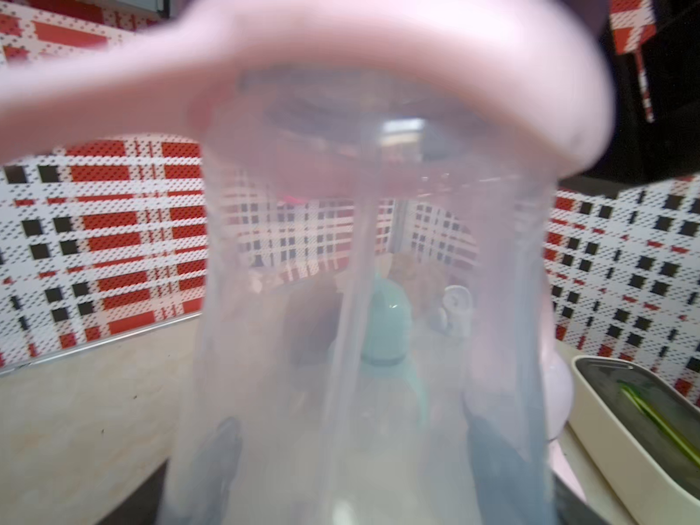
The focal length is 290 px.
What's the depth of the surface at x=131, y=26 in this frame? (in centimetres)
Approximately 39.7 cm.
How much distance separates the camera from the surface at x=647, y=252? (in centimetres)
Approximately 51.1 cm.
what is distance of the surface at x=85, y=276 to the camera
(in centimetres)
Approximately 46.8 cm.
Find the distance between the surface at x=86, y=459 and the camera. (in centimetres)
Approximately 30.6 cm.
camera-to-surface at x=680, y=194 minus camera-to-surface at x=31, y=166? (in centimetres)
Approximately 8.0 cm.
please estimate depth for the surface at x=79, y=287
(in centimetres)
Approximately 46.8 cm.
Length of the straight line joining the surface at x=79, y=287 and the surface at x=131, y=26? (in centimetres)
Approximately 36.9 cm.
